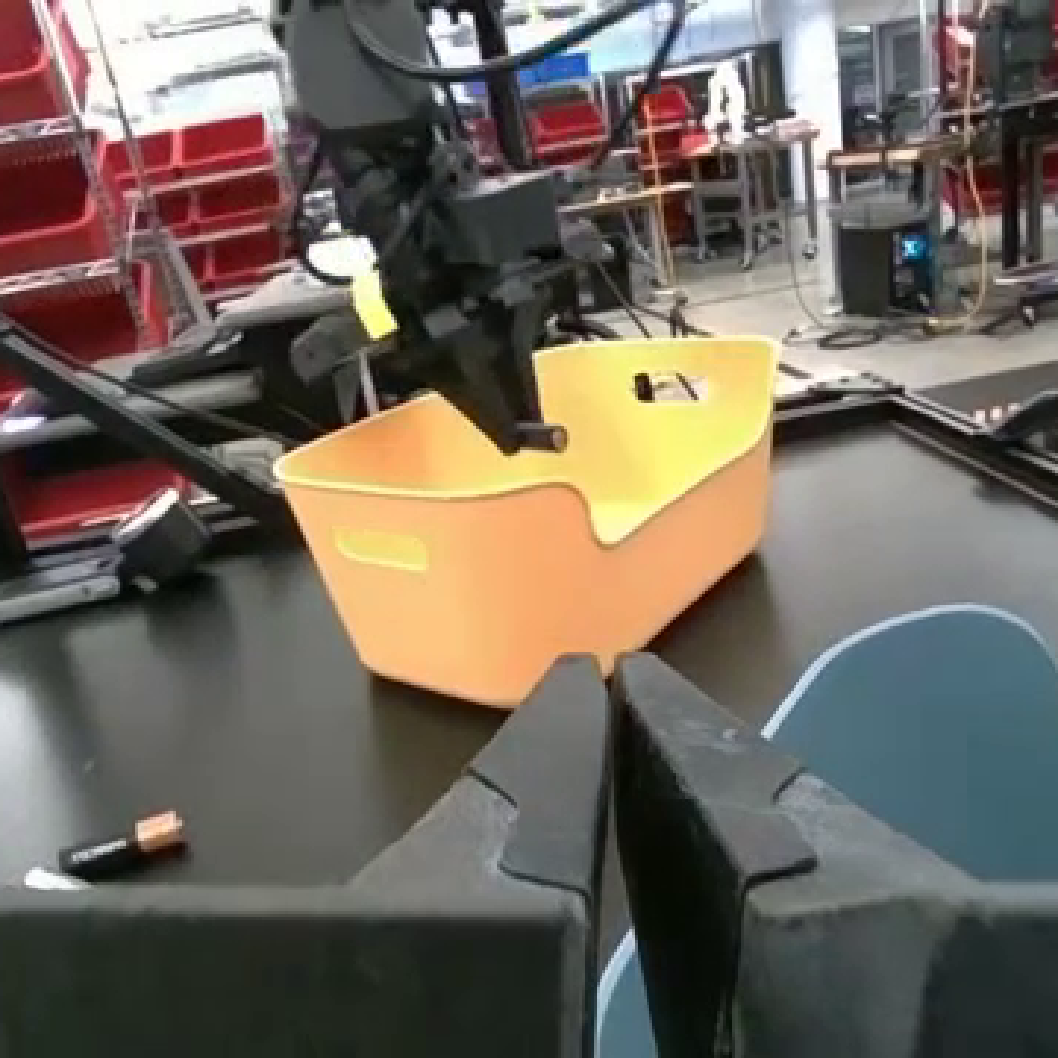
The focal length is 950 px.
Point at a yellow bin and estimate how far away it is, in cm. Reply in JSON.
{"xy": [518, 559], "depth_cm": 41.8}
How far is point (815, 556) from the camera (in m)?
0.568
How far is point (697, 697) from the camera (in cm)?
9.0
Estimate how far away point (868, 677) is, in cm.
22.5
